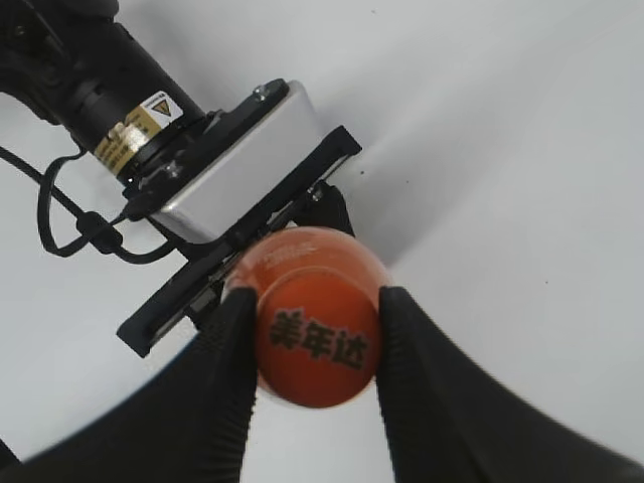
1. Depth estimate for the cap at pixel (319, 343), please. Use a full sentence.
The distance from the camera to the cap at pixel (319, 343) is 10.7cm.
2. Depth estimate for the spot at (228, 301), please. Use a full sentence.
The distance from the camera to the spot at (228, 301) is 10.9cm.
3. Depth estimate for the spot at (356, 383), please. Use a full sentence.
The distance from the camera to the spot at (356, 383) is 10.7cm.
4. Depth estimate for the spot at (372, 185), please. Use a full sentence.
The distance from the camera to the spot at (372, 185) is 34.7cm.
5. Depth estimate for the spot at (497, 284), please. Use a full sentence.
The distance from the camera to the spot at (497, 284) is 34.3cm.
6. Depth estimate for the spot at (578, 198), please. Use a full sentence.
The distance from the camera to the spot at (578, 198) is 34.9cm.
